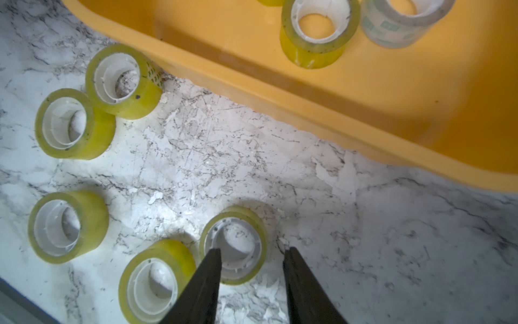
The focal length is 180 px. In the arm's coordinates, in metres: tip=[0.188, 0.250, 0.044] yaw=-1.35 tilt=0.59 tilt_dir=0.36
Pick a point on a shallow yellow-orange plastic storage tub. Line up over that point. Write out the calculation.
Shallow yellow-orange plastic storage tub: at (419, 105)
Spot straight below the gripper: (257, 247)
Offset right in the picture: about 0.110 m
Offset up in the picture: about 0.089 m
Picture right, in the arm's axes = (cos(yaw), sin(yaw)) = (cos(-1.35), sin(-1.35)) = (0.219, -0.976)
Picture up, in the arm's axes = (-sin(yaw), cos(yaw)) = (0.976, 0.219)
Move = offset right * picture right + offset up * picture up = 0.110 * (0.219, -0.976) + 0.089 * (0.976, 0.219) = (0.111, -0.088) m
Goal = tip + move = (0.188, 0.250) + (0.111, -0.088) = (0.299, 0.162) m
Distance to move = sqrt(0.111^2 + (-0.088)^2) = 0.142 m
Already lined up (within 0.02 m)? 0.142 >= 0.02, so no
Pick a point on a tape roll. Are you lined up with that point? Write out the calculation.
Tape roll: at (69, 216)
Spot straight below the gripper: (257, 247)
Offset right in the picture: about -0.151 m
Offset up in the picture: about 0.012 m
Picture right, in the arm's axes = (cos(yaw), sin(yaw)) = (cos(-1.35), sin(-1.35)) = (0.219, -0.976)
Picture up, in the arm's axes = (-sin(yaw), cos(yaw)) = (0.976, 0.219)
Move = offset right * picture right + offset up * picture up = -0.151 * (0.219, -0.976) + 0.012 * (0.976, 0.219) = (-0.021, 0.150) m
Goal = tip + move = (0.188, 0.250) + (-0.021, 0.150) = (0.167, 0.400) m
Distance to move = sqrt((-0.021)^2 + 0.150^2) = 0.151 m
Lined up (within 0.02 m)? 0.151 >= 0.02, so no
